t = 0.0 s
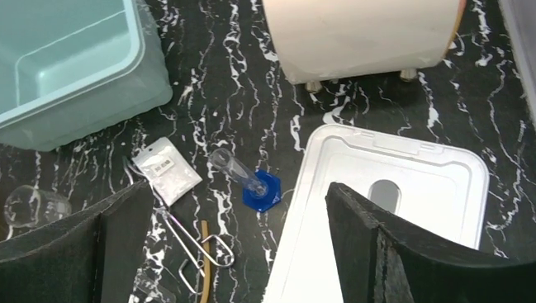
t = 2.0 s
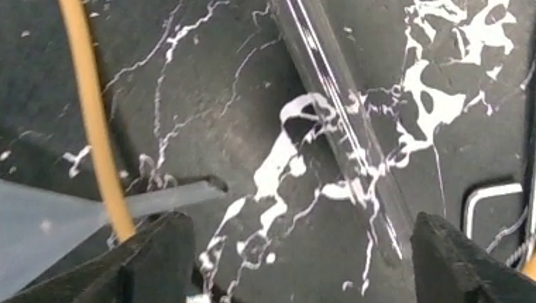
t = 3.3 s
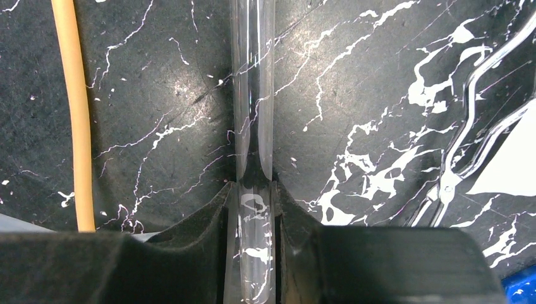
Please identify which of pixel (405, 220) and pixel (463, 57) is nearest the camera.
Pixel (463, 57) is closer.
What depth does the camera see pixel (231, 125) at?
The depth is 138 mm.
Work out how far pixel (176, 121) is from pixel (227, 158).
The distance is about 32 mm.
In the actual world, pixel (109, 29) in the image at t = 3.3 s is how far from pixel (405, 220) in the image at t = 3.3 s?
187 mm
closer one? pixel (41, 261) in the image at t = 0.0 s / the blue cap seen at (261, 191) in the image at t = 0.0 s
Pretty sure it's pixel (41, 261) in the image at t = 0.0 s.
